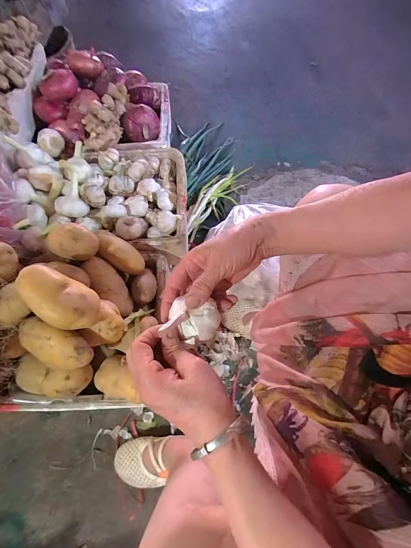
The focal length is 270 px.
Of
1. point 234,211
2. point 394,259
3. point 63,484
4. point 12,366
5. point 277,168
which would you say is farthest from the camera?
point 277,168

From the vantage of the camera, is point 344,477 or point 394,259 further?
point 394,259

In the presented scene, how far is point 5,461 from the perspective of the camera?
66.2 centimetres

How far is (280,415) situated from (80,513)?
0.607 m

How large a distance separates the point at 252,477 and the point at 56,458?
65.6 cm

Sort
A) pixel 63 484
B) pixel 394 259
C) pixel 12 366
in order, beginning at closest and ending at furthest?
pixel 394 259 → pixel 12 366 → pixel 63 484

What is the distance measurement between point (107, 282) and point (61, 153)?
41.9cm

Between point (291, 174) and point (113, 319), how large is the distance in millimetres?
855

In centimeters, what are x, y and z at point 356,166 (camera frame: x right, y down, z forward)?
(57.9, -41.2, 101.9)

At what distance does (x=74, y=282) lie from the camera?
40.9 cm

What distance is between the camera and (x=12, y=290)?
0.398 m

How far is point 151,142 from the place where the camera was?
705 millimetres

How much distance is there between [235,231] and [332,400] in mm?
224

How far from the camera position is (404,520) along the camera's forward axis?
22.5cm

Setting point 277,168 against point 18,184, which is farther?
point 277,168

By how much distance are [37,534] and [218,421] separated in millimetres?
700

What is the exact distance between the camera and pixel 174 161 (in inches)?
27.48

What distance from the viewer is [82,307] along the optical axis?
39.1cm

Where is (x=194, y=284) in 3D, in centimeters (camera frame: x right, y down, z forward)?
(-1.2, 1.2, 29.3)

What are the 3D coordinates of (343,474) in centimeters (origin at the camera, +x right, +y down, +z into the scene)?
(13.0, 18.9, 25.1)

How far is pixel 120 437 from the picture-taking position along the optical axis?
658 mm

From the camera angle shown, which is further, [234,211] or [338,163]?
[338,163]

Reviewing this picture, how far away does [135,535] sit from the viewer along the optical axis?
1.946 feet
